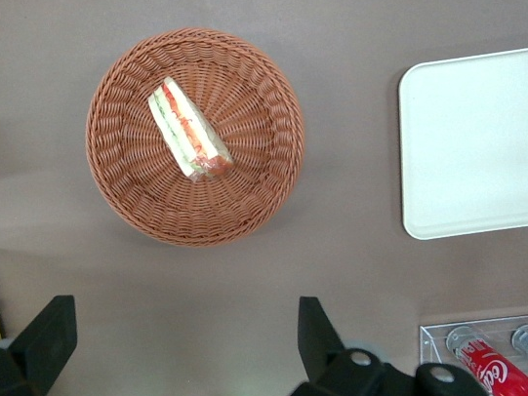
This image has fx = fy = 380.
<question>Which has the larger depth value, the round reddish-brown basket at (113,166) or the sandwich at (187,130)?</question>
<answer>It would be the round reddish-brown basket.</answer>
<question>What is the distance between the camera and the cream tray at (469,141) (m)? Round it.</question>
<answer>Maybe 0.56 m.</answer>
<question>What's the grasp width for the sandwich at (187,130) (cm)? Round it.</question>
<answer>Probably around 5 cm.</answer>
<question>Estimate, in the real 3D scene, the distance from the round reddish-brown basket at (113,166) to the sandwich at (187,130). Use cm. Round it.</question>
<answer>Just about 15 cm.</answer>
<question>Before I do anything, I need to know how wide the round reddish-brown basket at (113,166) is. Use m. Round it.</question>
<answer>That'd be about 0.29 m.</answer>
